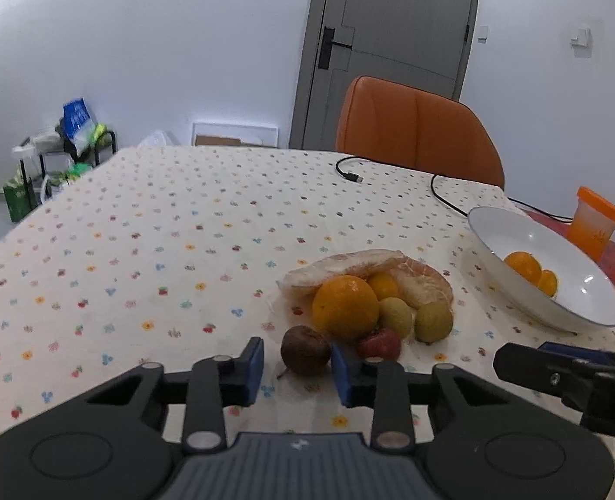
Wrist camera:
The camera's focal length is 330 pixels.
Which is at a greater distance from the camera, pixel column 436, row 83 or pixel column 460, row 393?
Pixel column 436, row 83.
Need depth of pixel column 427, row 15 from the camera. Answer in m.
Approx. 1.29 meters.
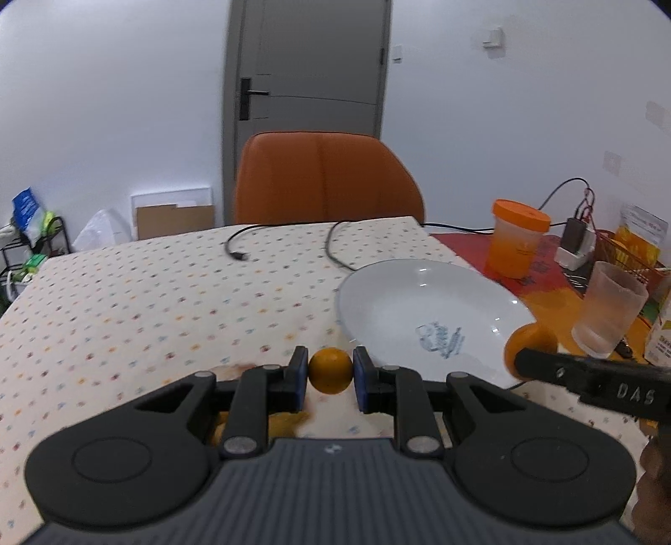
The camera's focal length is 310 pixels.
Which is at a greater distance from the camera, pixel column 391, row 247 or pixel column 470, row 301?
Pixel column 391, row 247.
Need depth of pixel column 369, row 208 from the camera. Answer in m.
Approx. 0.73 meters.
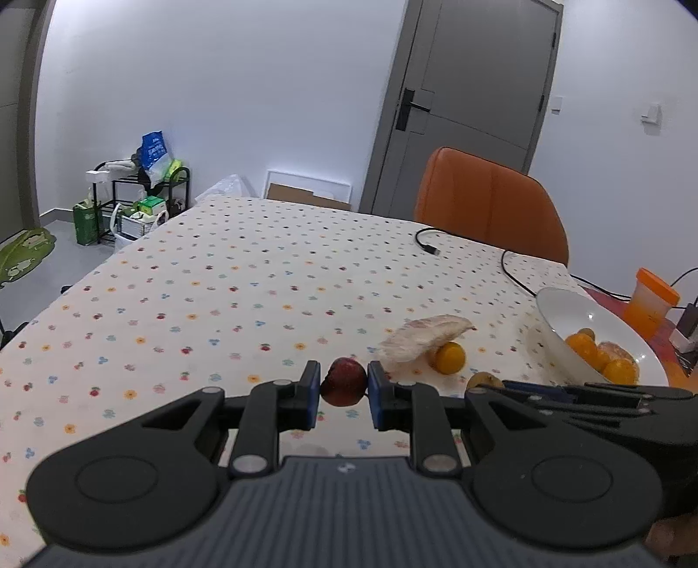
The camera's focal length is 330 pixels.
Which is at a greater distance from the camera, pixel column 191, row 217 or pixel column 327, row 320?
Pixel column 191, row 217.
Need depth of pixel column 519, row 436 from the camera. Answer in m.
Approx. 0.06 meters.
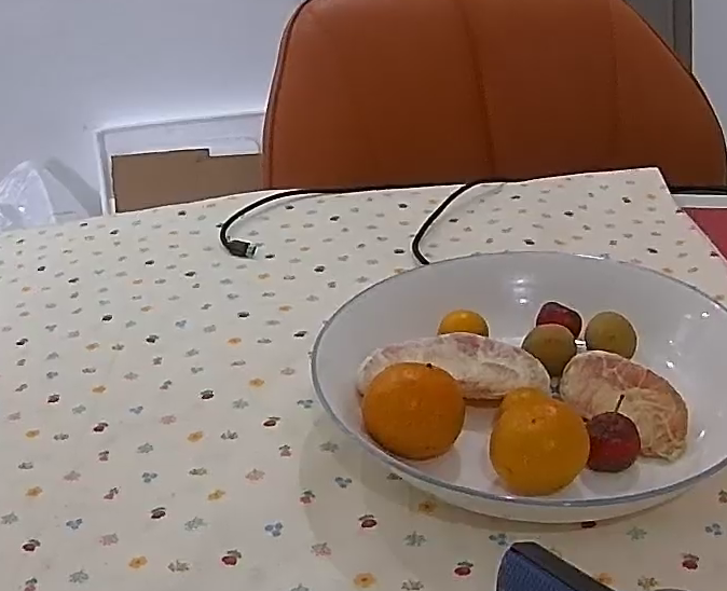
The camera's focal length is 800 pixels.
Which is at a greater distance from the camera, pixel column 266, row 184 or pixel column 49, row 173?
Pixel column 49, row 173.
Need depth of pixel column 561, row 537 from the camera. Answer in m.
Approx. 0.30 meters.
